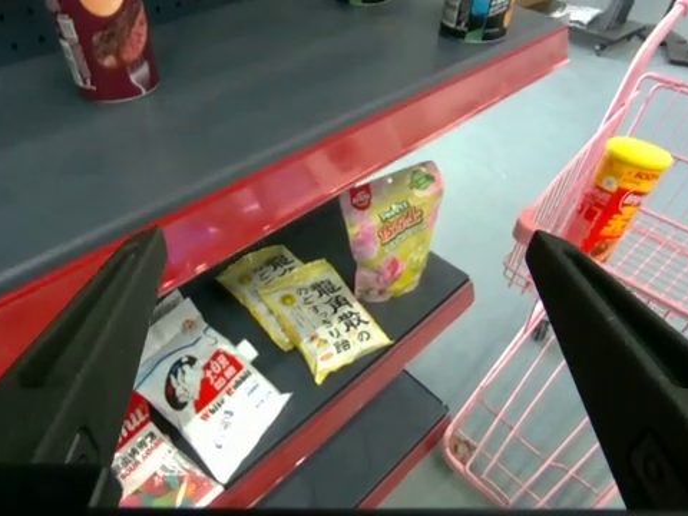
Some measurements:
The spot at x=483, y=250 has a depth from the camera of 1650 mm.
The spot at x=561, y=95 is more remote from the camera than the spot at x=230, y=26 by 2031 mm.
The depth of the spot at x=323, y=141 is 330 mm.
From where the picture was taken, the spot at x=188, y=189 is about 279 mm away.
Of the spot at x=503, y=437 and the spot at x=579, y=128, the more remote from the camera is the spot at x=579, y=128.
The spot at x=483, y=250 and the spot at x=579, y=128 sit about 1100 mm from each other.
